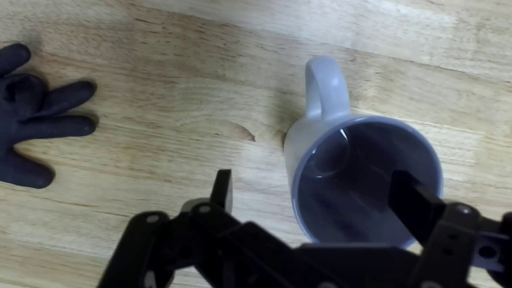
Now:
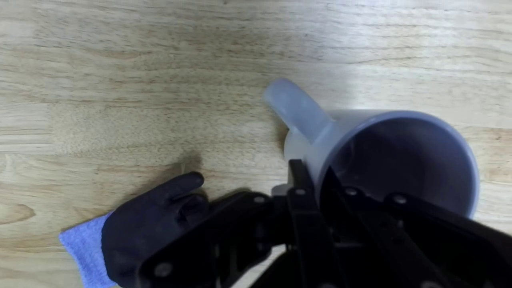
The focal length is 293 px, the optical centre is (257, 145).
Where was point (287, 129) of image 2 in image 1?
[136, 19]
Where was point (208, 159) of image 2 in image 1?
[50, 42]
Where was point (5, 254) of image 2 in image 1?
out of view
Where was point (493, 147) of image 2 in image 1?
[346, 68]
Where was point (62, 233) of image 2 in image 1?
out of view
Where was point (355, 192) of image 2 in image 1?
on the gripper
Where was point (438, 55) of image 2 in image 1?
out of view
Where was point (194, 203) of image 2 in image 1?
[26, 83]
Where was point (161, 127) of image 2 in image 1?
out of view
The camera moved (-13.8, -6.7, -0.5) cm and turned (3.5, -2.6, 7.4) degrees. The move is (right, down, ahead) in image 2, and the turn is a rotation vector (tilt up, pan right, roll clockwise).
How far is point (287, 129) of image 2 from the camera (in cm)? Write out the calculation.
In image 1: (136, 19)
Lens distortion: small
Without the rotation = (136, 19) rotated by (-3.5, 2.6, -7.4) degrees = (140, 57)
Parallax in x = 140 - 287 = -147 px
Pixels from centre = 140 - 257 = -117 px
Depth = (focal length · move right - pixels from centre · move ahead) / parallax = (293 · (-13.8) - (-117) · (-0.5)) / (-147) = (-4043.4 - 58.5) / (-147) = -4101.9 / (-147) = 27.9 cm
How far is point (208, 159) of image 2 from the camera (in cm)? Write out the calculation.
In image 1: (50, 42)
Lens distortion: small
Without the rotation = (50, 42) rotated by (-3.5, 2.6, -7.4) degrees = (63, 90)
Parallax in x = 63 - 208 = -145 px
Pixels from centre = 63 - 257 = -194 px
Depth = (focal length · move right - pixels from centre · move ahead) / parallax = (293 · (-13.8) - (-194) · (-0.5)) / (-145) = (-4043.4 - 97) / (-145) = -4140.4 / (-145) = 28.6 cm
